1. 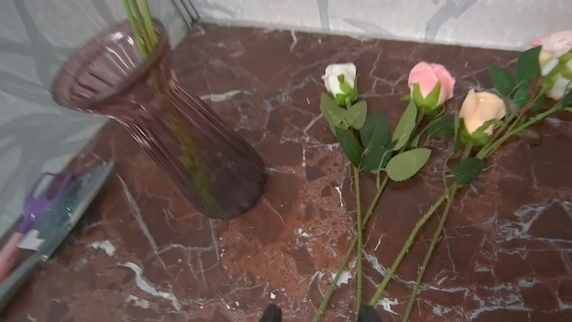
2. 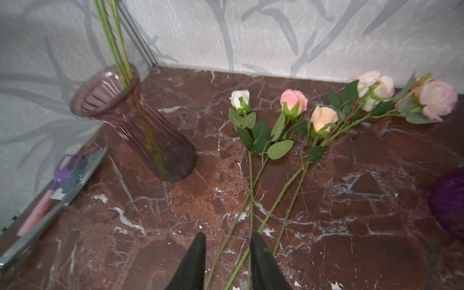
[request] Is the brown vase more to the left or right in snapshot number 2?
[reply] Left
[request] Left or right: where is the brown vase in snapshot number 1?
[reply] Left
